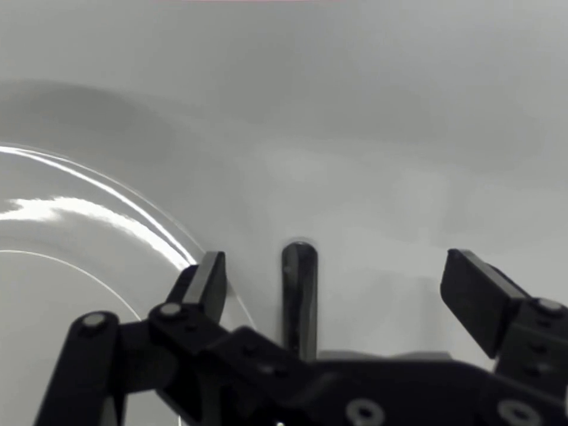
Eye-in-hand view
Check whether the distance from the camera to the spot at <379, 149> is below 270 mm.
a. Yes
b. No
a
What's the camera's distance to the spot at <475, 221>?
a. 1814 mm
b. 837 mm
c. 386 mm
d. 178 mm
d
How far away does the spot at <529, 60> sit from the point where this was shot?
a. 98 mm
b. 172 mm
b
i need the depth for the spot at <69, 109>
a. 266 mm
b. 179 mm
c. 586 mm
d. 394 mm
b
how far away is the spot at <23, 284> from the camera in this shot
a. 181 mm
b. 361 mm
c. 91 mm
a
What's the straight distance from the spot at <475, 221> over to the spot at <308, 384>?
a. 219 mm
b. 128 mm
b
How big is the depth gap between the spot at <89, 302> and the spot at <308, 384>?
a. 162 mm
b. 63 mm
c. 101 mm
c
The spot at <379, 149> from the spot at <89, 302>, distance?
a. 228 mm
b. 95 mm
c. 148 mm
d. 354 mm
c
